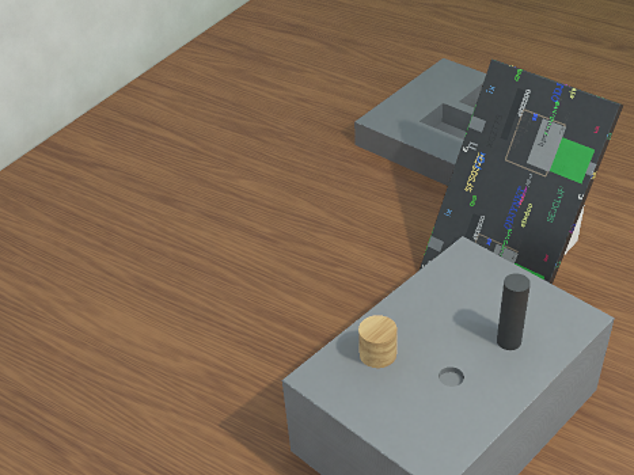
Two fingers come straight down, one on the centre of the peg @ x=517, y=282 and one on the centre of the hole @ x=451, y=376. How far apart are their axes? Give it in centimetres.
5
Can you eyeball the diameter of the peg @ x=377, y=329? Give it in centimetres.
2
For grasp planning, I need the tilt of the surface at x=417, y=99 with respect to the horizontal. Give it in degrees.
0
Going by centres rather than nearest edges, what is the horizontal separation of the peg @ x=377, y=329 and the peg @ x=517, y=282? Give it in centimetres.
8
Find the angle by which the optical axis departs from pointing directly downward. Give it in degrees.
50
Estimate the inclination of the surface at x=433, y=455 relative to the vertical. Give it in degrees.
90
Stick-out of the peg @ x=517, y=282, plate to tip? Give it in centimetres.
5
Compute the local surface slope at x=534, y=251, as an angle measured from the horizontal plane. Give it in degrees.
60
